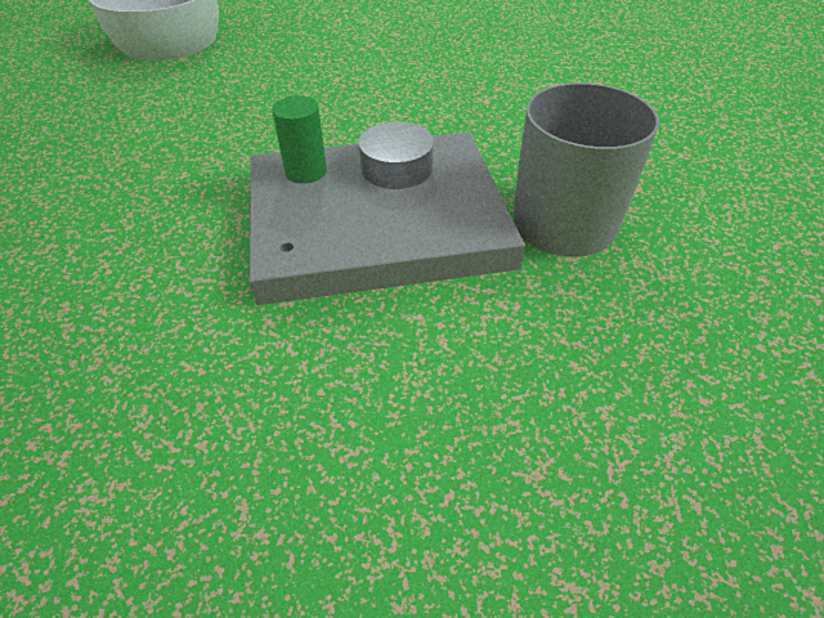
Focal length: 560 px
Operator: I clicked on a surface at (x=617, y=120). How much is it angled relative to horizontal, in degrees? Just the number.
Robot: 90
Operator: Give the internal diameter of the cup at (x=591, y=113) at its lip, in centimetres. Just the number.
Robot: 5
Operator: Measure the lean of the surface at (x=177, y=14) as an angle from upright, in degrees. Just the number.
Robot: 1
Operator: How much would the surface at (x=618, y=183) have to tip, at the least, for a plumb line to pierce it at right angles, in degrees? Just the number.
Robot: 89
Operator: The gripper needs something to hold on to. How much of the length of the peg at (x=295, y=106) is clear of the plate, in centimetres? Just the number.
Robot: 3
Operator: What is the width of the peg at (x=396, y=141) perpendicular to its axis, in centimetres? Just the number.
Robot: 4
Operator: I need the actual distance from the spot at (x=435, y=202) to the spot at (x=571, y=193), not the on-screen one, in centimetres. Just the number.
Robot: 6
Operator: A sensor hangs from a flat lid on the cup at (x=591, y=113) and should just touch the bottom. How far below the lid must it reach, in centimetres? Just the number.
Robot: 5
